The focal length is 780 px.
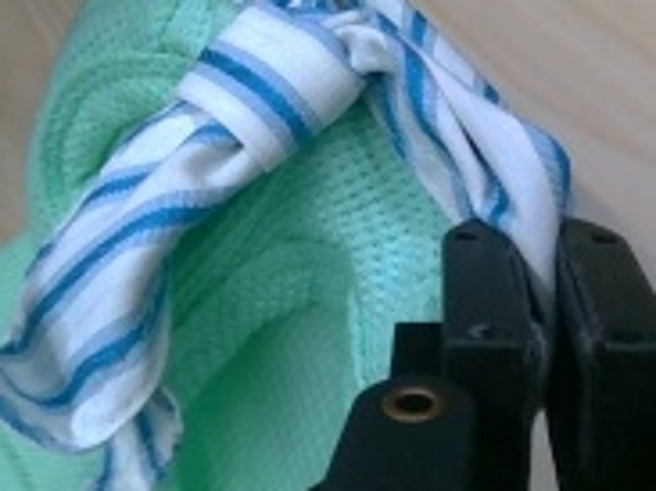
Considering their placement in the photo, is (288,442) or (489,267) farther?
(288,442)

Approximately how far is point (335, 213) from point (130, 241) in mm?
31

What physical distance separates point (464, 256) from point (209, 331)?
0.066 metres

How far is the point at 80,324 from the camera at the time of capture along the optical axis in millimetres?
103

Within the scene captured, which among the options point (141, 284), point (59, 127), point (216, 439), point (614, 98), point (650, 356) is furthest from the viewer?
point (614, 98)

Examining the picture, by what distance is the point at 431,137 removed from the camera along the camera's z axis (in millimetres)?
105

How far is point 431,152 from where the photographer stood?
10.7cm

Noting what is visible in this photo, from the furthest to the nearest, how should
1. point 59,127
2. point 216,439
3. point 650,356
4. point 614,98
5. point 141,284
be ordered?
point 614,98
point 216,439
point 59,127
point 141,284
point 650,356

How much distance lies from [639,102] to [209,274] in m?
0.145

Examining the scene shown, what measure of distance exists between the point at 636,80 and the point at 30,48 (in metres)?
0.202

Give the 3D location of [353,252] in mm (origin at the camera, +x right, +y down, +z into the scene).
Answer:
(4, 1, 116)

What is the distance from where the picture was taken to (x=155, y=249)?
0.332 ft

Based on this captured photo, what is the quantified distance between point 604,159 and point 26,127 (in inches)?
7.03

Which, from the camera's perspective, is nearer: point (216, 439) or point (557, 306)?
point (557, 306)

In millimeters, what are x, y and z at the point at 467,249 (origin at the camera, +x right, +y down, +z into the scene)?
(16, 0, 90)

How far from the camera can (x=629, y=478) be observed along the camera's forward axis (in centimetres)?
7.1

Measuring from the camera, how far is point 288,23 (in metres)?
0.101

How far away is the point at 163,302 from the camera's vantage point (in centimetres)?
10.9

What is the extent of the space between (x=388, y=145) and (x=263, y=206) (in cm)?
2.2

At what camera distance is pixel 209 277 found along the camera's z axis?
5.18 inches

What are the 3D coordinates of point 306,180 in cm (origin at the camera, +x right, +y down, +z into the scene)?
(-0.3, -1.0, 12.0)

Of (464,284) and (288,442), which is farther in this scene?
(288,442)

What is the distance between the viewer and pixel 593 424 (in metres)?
0.071
